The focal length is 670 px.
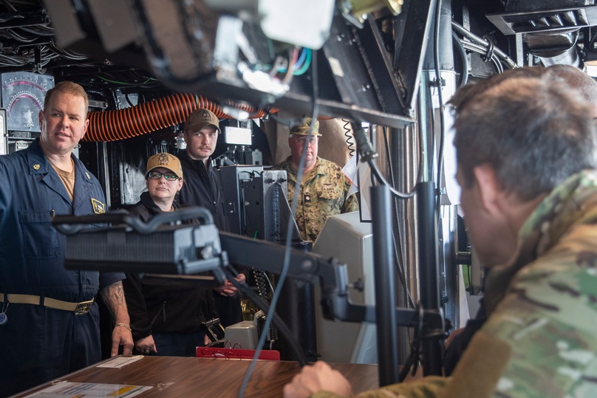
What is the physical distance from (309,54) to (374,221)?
13.6 inches

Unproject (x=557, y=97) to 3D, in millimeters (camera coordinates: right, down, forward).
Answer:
(461, -180, 1213)

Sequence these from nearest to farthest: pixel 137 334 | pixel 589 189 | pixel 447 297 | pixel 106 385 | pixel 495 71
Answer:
pixel 589 189 < pixel 106 385 < pixel 447 297 < pixel 137 334 < pixel 495 71

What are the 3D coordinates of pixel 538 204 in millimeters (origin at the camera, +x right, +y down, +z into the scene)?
(428, 11, 1205)

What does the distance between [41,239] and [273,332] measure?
1.21 meters

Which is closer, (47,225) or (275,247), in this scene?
(275,247)

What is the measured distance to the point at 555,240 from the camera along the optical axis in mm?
1171

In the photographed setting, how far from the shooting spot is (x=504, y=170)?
3.97 feet

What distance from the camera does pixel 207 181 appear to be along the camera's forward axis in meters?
4.57

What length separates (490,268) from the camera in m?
1.37

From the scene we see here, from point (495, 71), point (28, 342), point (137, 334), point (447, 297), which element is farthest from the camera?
point (495, 71)

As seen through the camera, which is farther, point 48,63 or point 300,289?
point 48,63

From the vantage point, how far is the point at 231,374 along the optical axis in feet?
7.16

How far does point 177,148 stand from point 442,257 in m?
3.61

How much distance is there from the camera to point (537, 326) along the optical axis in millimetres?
992

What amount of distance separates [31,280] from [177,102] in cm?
211

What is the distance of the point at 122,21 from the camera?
1.03m

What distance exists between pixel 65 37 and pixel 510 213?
86cm

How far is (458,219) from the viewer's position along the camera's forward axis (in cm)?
361

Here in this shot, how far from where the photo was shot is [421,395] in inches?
55.5

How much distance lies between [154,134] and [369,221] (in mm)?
3800

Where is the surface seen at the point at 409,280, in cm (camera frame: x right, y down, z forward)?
(40, 29, 241)
